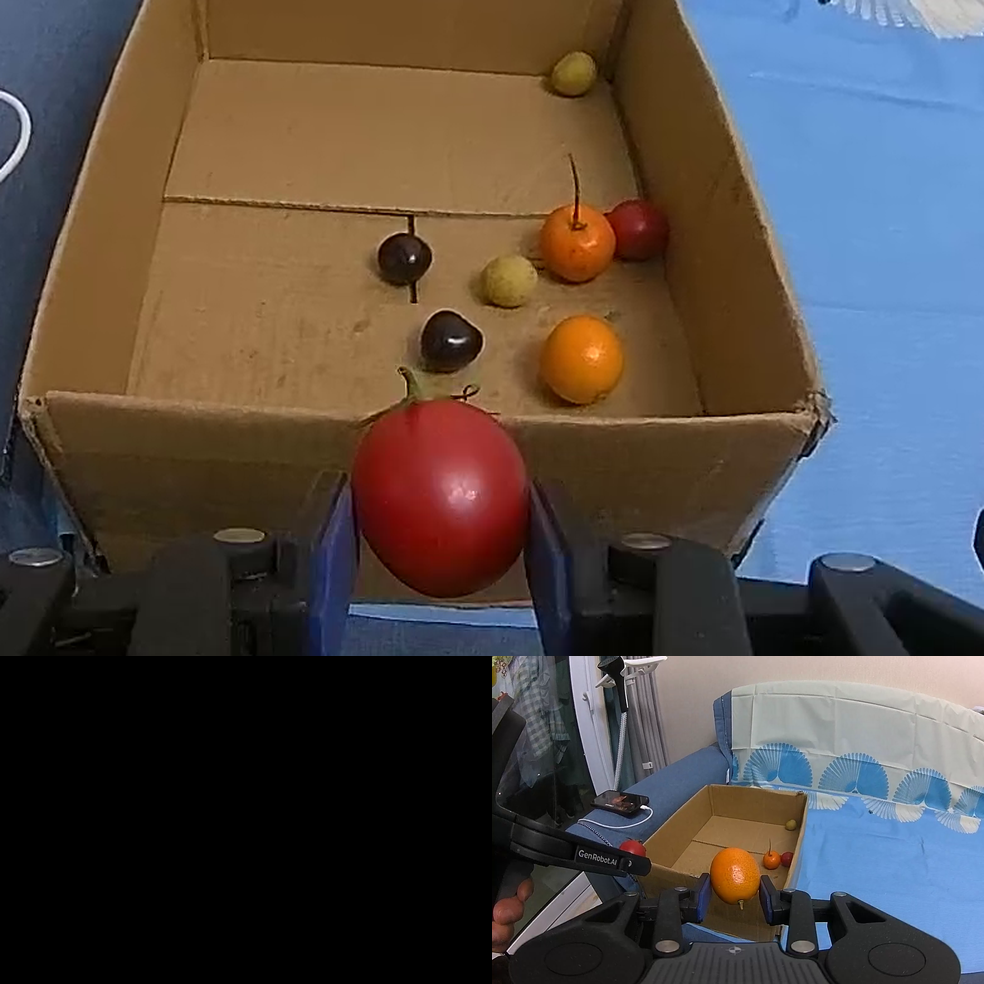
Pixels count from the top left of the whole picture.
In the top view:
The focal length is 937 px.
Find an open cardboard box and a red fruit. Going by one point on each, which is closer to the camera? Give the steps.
Open cardboard box: pixel (115, 236), depth ≈ 39.7 cm
Red fruit: pixel (442, 497), depth ≈ 13.6 cm
Depths: 13.6 < 39.7
Closer to the camera: red fruit
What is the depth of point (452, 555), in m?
0.13
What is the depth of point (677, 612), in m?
0.09
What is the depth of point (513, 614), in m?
0.38
